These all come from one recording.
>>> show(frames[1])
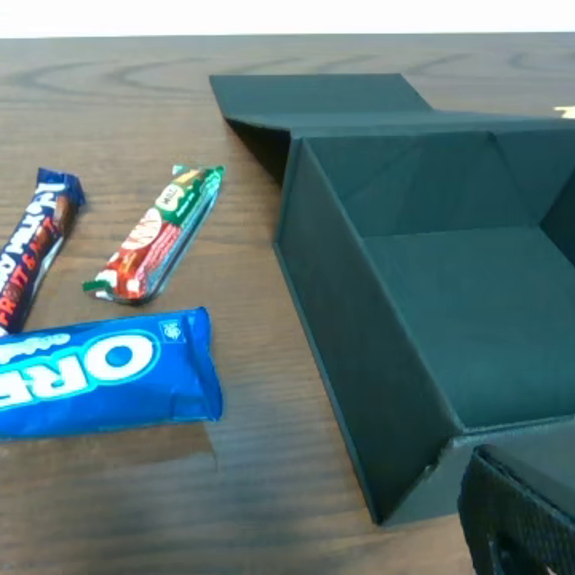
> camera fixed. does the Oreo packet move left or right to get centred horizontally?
Right
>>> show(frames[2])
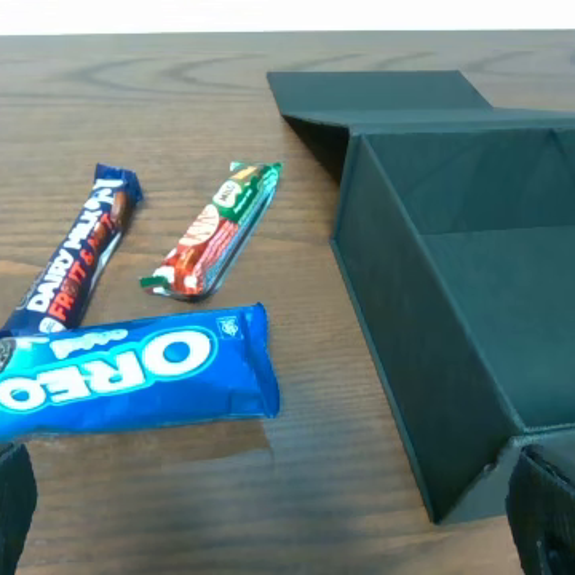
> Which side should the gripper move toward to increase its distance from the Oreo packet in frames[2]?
Right
